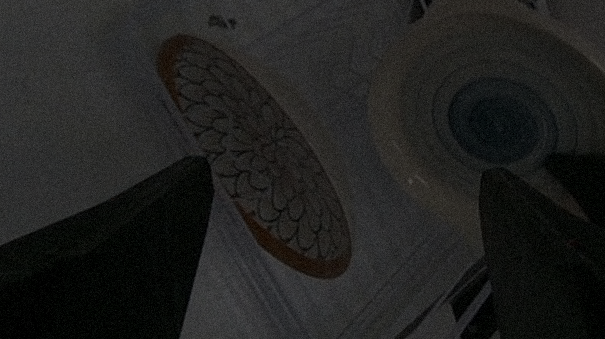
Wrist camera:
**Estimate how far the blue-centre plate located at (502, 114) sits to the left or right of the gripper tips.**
0.098 metres right

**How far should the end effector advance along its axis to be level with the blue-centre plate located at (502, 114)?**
0.174 metres

